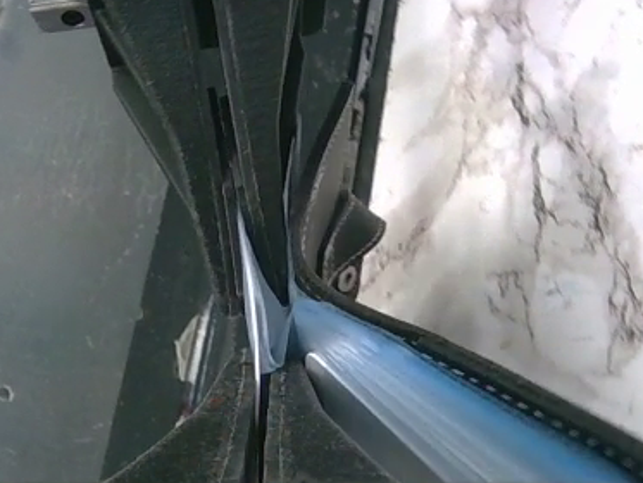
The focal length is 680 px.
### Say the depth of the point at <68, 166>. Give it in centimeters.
50.6 centimetres.

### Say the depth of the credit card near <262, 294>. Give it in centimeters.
13.9 centimetres.

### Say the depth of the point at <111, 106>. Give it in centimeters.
49.5 centimetres.

